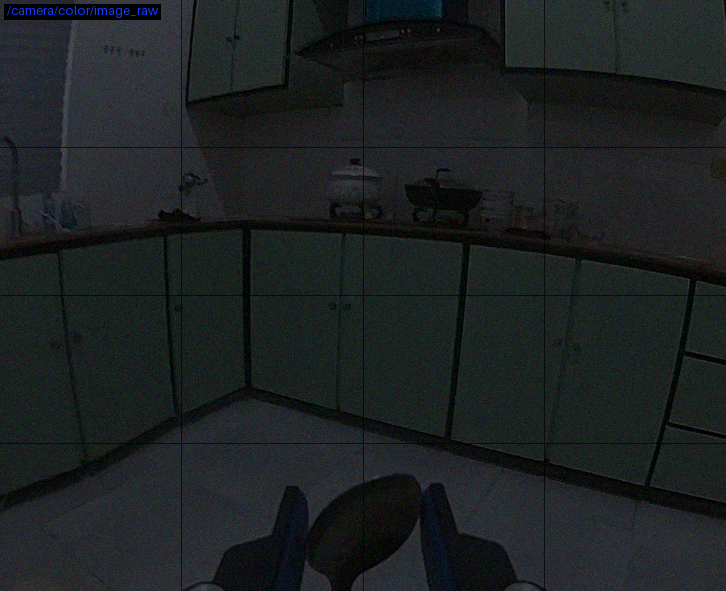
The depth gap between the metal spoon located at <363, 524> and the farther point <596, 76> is 1.3 m.
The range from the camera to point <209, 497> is 1.4 m.
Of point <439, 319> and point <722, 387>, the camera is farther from point <439, 319>.
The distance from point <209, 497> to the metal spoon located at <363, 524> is 1.5 m.
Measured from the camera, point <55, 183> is 1.8 m away.
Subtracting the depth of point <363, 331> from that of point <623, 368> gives -0.5 m.
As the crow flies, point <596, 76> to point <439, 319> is 1.0 m.
